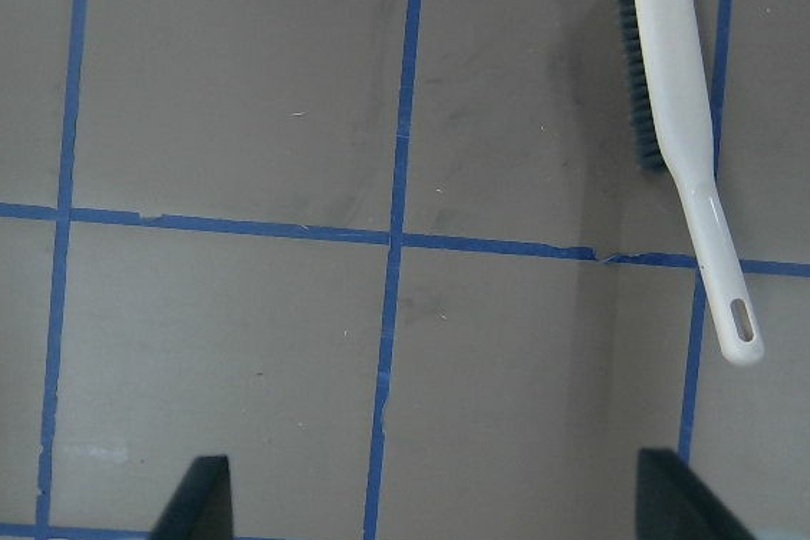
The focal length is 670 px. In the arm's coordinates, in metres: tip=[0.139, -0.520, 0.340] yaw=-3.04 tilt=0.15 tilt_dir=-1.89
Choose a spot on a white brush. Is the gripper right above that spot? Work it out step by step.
White brush: pixel (680, 125)
Going straight down, the gripper lands at: (374, 318)
Offset right in the picture: about 0.207 m
Offset up in the picture: about 0.132 m
Picture right, in the arm's axes = (cos(yaw), sin(yaw)) = (cos(-3.04), sin(-3.04)) = (-0.995, -0.101)
Picture up, in the arm's axes = (-sin(yaw), cos(yaw)) = (0.101, -0.995)
Move = offset right * picture right + offset up * picture up = 0.207 * (-0.995, -0.101) + 0.132 * (0.101, -0.995) = (-0.193, -0.152) m
Goal = tip + move = (0.139, -0.520) + (-0.193, -0.152) = (-0.054, -0.672) m
Length of the move = sqrt((-0.193)^2 + (-0.152)^2) = 0.246 m
Lined up (within 0.02 m)? 0.246 >= 0.02, so no
